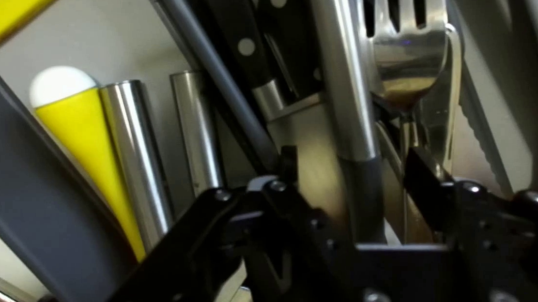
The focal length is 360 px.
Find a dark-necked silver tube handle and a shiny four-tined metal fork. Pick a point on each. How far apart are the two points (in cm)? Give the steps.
Dark-necked silver tube handle: pixel (342, 65), depth ~ 14.7 cm
Shiny four-tined metal fork: pixel (407, 58), depth ~ 15.5 cm
Offset across the image ~ 3.0 cm
Depth offset = 15.5 - 14.7 = 0.8 cm
Distance = sqrt(offset across the image**2 + depth offset**2) = sqrt(3.0**2 + 0.8**2) = 3.1 cm
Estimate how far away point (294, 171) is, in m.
0.139
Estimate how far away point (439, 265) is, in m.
0.089
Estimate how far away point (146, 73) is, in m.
0.182
